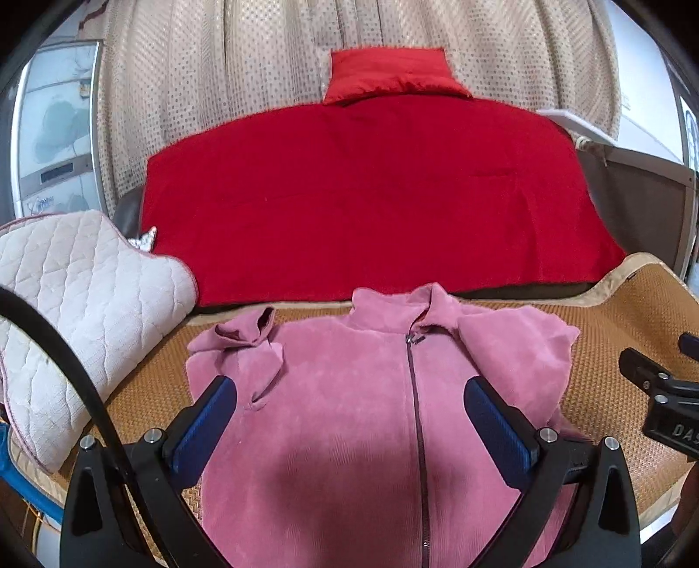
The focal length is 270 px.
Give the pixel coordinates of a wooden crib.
not in this picture

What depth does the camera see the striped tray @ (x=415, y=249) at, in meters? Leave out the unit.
not in the image

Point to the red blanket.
(x=371, y=197)

